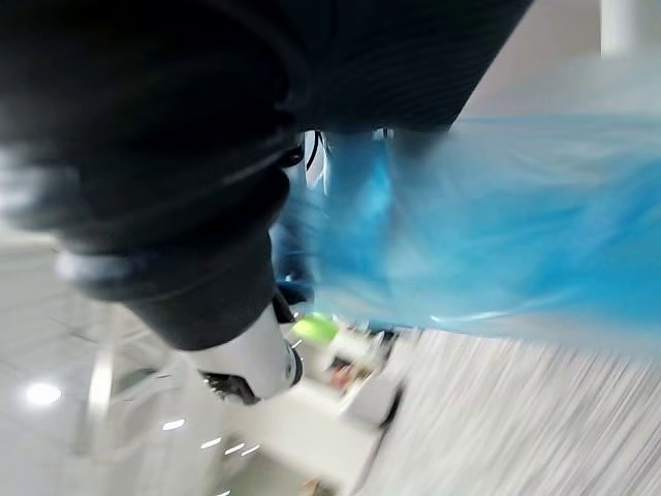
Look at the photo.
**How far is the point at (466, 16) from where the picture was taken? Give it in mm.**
The point at (466, 16) sits about 141 mm away.

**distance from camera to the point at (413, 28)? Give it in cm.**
About 14.3 cm.

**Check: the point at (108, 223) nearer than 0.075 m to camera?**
no

